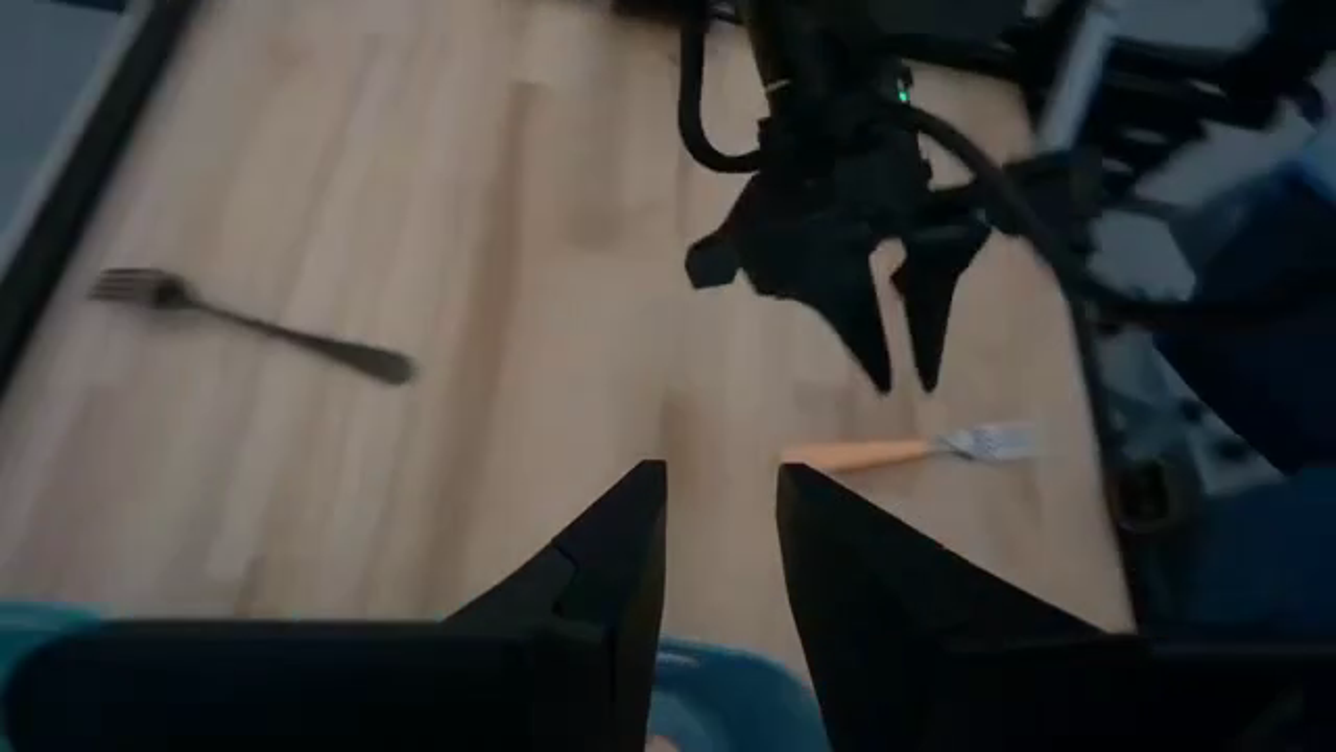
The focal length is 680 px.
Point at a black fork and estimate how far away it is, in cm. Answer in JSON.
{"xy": [151, 289], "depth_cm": 42.2}
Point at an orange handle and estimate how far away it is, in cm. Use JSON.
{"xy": [861, 456], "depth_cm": 46.6}
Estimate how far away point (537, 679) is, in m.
0.04
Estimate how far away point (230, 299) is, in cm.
43.2
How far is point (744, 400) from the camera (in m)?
0.47
